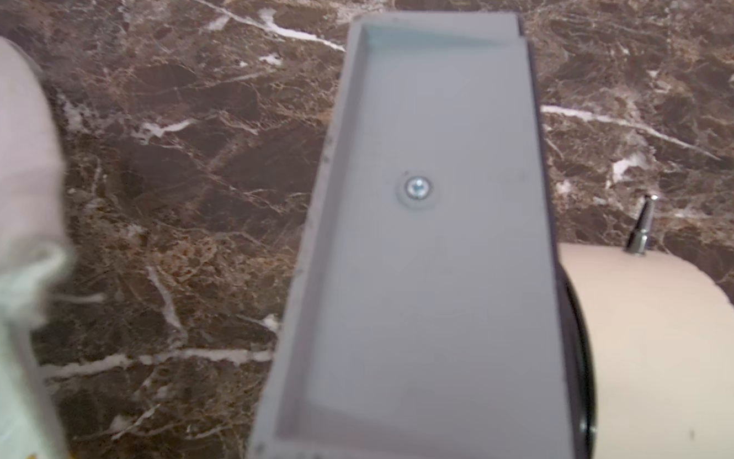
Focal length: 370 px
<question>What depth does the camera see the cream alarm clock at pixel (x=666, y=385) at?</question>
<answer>82 millimetres</answer>
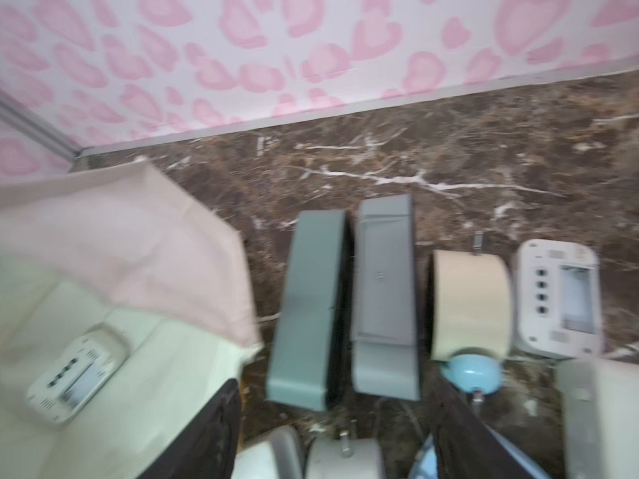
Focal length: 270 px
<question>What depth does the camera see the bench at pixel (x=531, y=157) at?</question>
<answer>295 millimetres</answer>
